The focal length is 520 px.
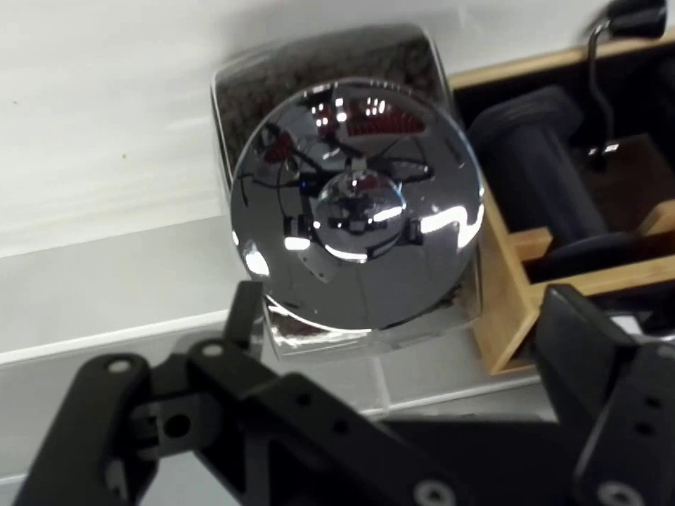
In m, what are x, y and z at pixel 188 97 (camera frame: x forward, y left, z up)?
(0.373, 0.109, 0.114)

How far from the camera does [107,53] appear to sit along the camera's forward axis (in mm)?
329

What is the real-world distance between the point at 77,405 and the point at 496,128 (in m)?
0.384

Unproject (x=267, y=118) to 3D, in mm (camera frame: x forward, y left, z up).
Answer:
(256, 35, 67)

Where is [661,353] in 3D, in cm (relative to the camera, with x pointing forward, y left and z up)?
(12.1, -7.2, -2.2)

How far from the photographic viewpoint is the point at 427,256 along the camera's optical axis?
0.861 feet

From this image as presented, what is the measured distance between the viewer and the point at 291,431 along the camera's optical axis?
8.4 cm

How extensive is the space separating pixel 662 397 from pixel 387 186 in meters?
0.178

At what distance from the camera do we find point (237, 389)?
98 mm

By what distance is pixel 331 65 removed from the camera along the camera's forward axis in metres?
0.292

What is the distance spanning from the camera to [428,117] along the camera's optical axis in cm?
25.8

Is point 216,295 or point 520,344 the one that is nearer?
point 520,344

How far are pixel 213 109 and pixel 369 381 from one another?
0.250 meters

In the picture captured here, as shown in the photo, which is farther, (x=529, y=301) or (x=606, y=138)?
(x=606, y=138)

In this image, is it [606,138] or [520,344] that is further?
[606,138]

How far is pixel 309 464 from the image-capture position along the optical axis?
81 millimetres

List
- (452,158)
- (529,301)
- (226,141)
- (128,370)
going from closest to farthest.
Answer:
(128,370) < (452,158) < (226,141) < (529,301)

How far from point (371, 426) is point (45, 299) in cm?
46.1

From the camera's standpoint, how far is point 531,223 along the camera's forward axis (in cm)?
38.1

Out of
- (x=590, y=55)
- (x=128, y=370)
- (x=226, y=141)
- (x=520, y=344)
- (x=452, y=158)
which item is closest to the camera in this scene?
(x=128, y=370)

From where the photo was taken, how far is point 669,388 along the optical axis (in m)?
0.102

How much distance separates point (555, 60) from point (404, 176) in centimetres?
23.5

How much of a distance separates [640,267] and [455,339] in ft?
0.507
